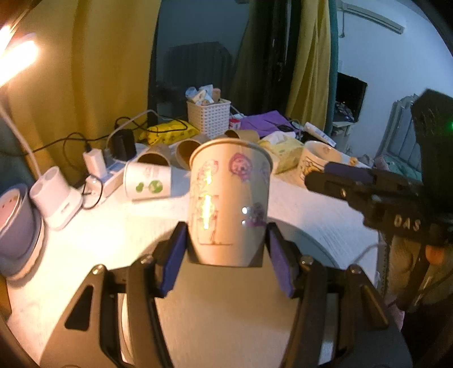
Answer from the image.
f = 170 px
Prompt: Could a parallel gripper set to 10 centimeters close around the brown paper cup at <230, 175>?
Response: yes

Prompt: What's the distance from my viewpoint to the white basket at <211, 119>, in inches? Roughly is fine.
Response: 18 inches

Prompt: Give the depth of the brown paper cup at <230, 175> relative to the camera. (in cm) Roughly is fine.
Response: 11 centimeters

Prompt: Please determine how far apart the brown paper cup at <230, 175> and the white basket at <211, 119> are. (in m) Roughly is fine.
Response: 0.38 meters

